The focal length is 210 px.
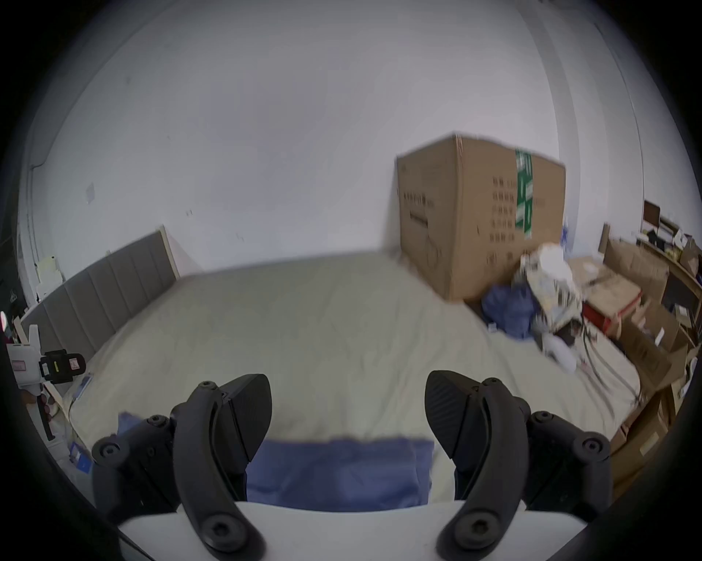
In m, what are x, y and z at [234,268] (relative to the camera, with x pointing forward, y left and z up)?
(1.132, 0.709, 0.078)

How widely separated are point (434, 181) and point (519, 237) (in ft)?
1.12

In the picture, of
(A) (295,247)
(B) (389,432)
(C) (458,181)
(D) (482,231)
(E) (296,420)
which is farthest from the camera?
(A) (295,247)

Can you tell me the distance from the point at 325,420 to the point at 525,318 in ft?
1.80

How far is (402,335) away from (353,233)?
2.478 feet

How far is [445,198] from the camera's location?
0.55m

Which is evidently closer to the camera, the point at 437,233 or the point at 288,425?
the point at 288,425

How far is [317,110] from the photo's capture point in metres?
0.82

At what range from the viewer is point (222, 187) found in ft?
3.14

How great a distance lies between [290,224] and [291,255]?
18.1 cm

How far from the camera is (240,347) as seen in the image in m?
0.51

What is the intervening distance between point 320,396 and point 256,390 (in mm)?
331

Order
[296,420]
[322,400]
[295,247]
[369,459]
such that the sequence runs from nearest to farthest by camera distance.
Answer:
[369,459], [296,420], [322,400], [295,247]

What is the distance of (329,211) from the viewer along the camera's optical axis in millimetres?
1074

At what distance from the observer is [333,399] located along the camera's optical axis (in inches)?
14.25

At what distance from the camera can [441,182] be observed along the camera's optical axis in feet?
1.81

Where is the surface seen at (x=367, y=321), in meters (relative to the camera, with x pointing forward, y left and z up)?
(0.582, -0.046, -0.114)

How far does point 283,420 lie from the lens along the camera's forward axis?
31.9cm

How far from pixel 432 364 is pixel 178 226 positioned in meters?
1.53

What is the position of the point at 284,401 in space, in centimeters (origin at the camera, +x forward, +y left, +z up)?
(35.9, 13.4, -24.1)

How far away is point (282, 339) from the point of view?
53.6 centimetres

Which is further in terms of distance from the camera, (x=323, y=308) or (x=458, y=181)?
(x=323, y=308)

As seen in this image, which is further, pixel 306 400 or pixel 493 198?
pixel 493 198
